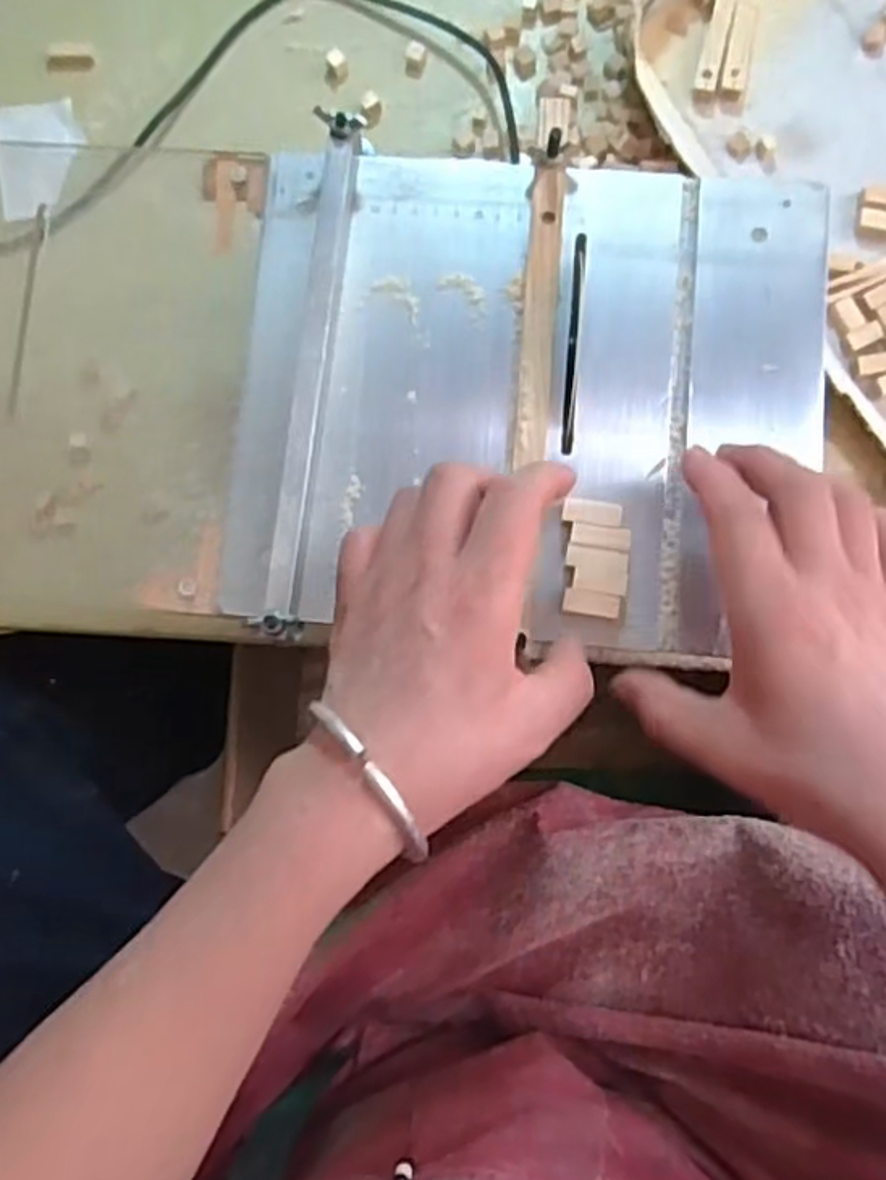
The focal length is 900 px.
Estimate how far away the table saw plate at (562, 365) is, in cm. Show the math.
Edge pixels: (245, 380), (823, 434)
Real size ≈ 26.4 cm
Size in pixels = √((823 − 245)² + (434 − 380)²) = 581 px
Depth = focal length × real size ÷ size in pixels = 900 × 26.4 ÷ 581 = 40.9 cm
